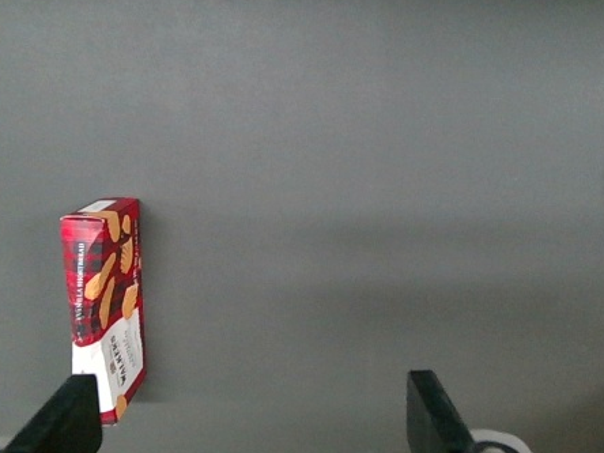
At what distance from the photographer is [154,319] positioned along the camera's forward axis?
56.2cm

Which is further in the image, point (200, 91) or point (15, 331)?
point (15, 331)

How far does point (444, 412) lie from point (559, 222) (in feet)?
1.649

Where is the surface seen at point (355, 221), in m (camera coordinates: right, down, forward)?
(0.055, -0.006, 0.548)

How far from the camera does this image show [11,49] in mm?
501

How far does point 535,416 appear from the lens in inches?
23.67

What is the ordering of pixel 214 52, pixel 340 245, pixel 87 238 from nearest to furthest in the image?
1. pixel 87 238
2. pixel 214 52
3. pixel 340 245

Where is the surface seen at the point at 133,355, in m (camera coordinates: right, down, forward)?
(-0.170, 0.130, 0.532)

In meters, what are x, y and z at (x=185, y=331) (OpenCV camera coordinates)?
(-0.125, 0.112, 0.566)

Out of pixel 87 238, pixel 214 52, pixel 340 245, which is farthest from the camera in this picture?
pixel 340 245

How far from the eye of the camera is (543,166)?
0.546 metres

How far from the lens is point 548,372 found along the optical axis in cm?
59.0

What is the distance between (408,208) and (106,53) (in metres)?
0.340

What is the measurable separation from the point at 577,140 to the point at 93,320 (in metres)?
0.500

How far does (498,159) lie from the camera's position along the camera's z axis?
0.542m

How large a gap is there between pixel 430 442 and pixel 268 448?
20.53 inches

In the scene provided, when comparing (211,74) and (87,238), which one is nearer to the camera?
(87,238)

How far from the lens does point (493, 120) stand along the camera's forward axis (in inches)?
21.03

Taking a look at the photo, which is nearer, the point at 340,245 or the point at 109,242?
the point at 109,242

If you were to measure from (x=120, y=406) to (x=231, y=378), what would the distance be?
0.384 ft

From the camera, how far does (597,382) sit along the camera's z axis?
595 mm

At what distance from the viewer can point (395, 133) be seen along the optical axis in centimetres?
53.3

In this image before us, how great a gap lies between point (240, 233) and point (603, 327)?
40.6 cm
